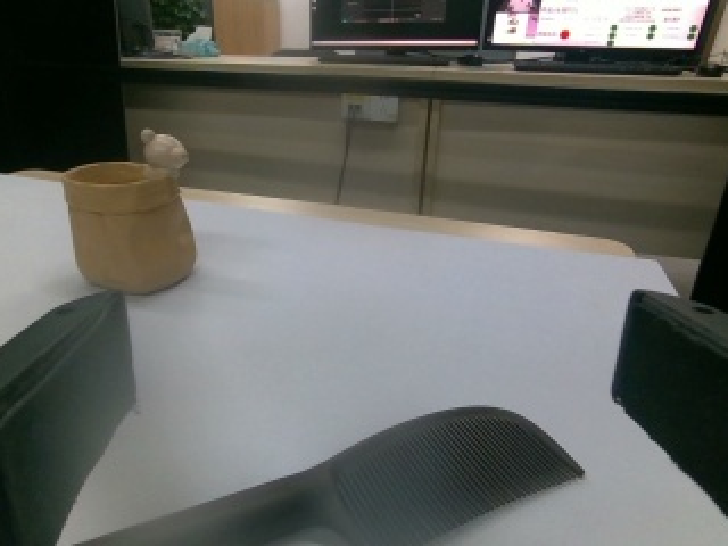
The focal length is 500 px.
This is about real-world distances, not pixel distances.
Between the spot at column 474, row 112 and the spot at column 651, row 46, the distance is 2ft.
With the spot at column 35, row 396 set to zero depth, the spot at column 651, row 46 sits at 5ft.
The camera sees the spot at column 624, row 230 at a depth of 5ft.
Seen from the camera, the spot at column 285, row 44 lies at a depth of 8ft.
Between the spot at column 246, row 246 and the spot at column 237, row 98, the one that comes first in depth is the spot at column 246, row 246.
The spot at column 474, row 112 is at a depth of 5ft.
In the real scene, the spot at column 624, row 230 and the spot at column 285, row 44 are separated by 6ft, point to point.
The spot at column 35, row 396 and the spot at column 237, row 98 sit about 6ft from each other.
